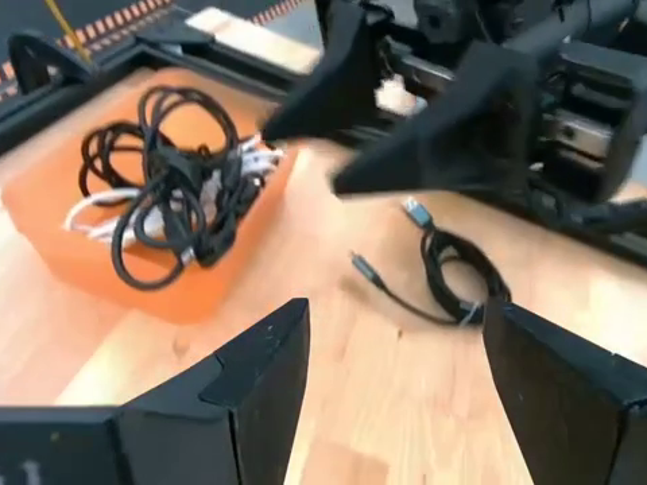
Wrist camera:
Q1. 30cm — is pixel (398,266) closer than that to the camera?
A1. No.

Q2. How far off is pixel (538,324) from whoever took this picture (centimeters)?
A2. Roughly 8.5cm.

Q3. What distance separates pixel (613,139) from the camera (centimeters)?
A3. Somewhere near 14.5cm.

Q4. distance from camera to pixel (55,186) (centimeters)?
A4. Roughly 28.2cm.

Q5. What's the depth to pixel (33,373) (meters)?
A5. That's 0.251m.

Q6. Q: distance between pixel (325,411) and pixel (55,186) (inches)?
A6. Around 8.6in, point to point.

